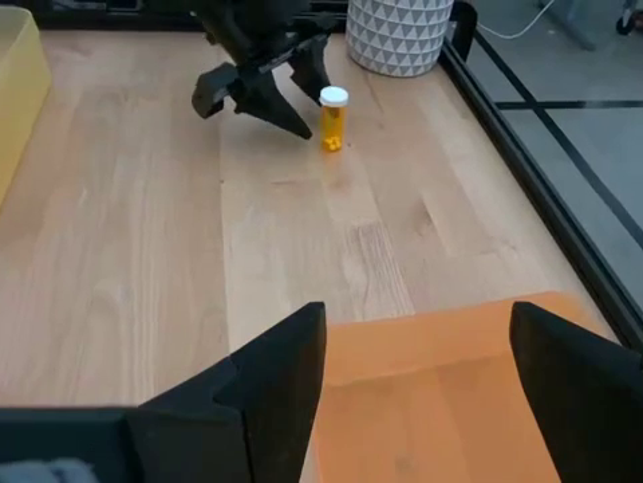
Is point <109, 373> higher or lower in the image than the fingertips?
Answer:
lower
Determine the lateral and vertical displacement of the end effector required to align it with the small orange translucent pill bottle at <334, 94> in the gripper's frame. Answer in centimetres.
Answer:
left: 5.1, up: 4.3
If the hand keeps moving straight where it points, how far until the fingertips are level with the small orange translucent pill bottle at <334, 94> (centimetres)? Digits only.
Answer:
34.0
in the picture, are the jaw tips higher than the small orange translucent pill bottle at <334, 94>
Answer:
no
